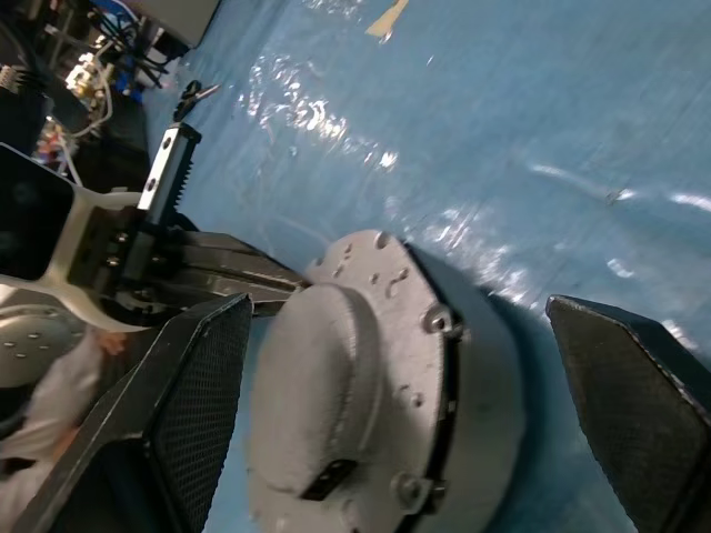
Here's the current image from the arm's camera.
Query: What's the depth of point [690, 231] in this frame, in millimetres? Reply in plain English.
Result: Point [690, 231] has a depth from the camera of 104 millimetres.
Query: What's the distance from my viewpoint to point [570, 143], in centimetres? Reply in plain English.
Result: Measured from the camera, point [570, 143] is 13.5 centimetres away.
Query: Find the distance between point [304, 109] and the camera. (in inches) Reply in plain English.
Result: The z-distance from the camera to point [304, 109] is 11.7 inches.
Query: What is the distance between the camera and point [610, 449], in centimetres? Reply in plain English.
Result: Point [610, 449] appears at a camera distance of 7.5 centimetres.
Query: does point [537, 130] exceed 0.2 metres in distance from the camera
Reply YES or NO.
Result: NO
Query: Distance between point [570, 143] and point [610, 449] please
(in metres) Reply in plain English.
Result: The direct distance between point [570, 143] and point [610, 449] works out to 0.095 metres.
